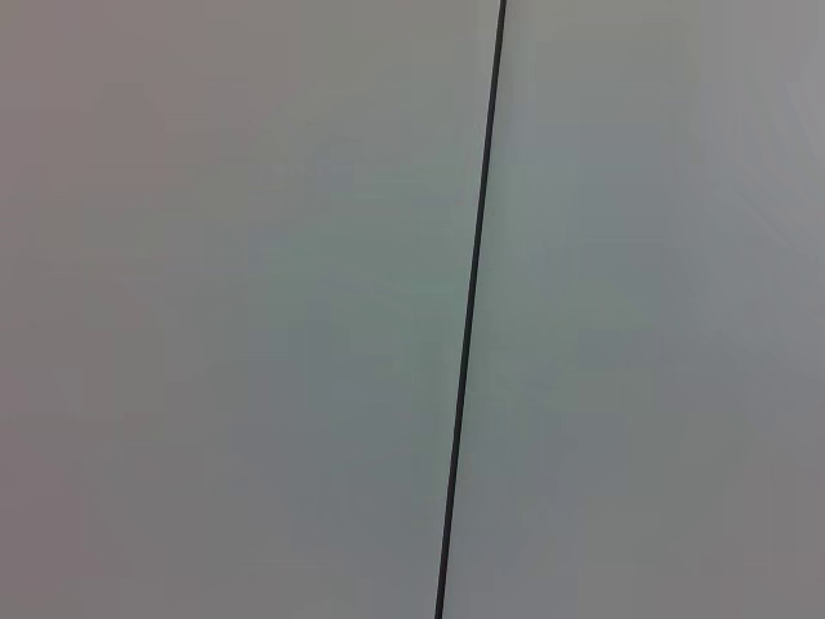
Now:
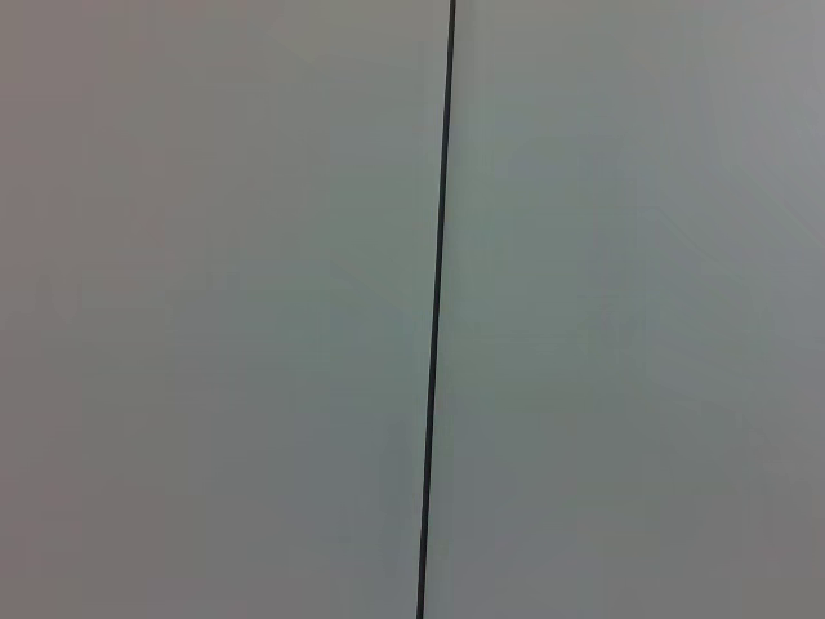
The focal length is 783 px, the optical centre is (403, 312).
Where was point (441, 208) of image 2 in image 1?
[488, 129]
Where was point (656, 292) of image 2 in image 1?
[717, 228]
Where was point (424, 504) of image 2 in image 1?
[455, 439]
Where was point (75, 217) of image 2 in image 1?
[103, 119]
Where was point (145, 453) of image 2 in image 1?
[167, 368]
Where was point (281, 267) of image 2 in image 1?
[316, 183]
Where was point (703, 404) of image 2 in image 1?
[760, 350]
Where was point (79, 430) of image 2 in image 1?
[101, 340]
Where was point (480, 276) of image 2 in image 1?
[526, 204]
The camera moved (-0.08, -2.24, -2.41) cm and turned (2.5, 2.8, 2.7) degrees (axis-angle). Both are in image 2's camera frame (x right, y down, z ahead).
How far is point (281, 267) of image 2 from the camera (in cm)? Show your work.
In image 1: (316, 183)
Lens distortion: small
Corrected for the turn = (316, 183) rotated by (-2.5, -2.8, -2.7) degrees = (272, 222)
Parallax in y = 222 - 267 = -45 px
Pixels from centre = 222 - 312 = -90 px
Depth = (focal length * move down - pixels from centre * move ahead) / parallax = (783 * (-2.24) - (-90) * (-2.41)) / (-45) = (-1753.92 - 216.9) / (-45) = -1970.82 / (-45) = 43.8 cm
